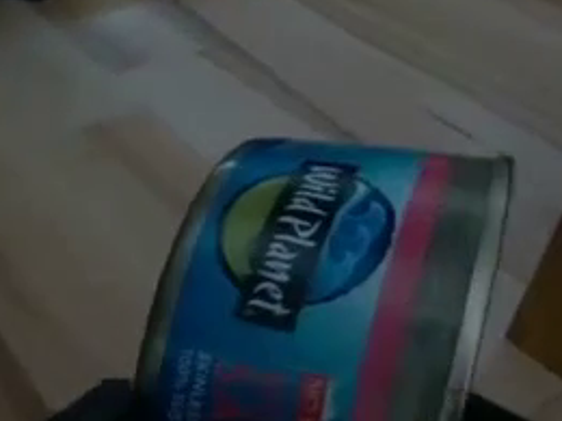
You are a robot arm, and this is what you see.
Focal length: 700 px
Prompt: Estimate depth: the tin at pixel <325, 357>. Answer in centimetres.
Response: 8.9 centimetres

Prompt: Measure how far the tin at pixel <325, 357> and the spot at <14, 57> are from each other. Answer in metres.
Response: 0.259 metres

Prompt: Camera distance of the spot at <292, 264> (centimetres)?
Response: 9.5 centimetres

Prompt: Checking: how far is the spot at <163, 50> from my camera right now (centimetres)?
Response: 31.3 centimetres

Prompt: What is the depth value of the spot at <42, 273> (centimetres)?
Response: 20.1 centimetres

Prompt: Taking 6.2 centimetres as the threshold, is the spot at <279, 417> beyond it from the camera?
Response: Yes

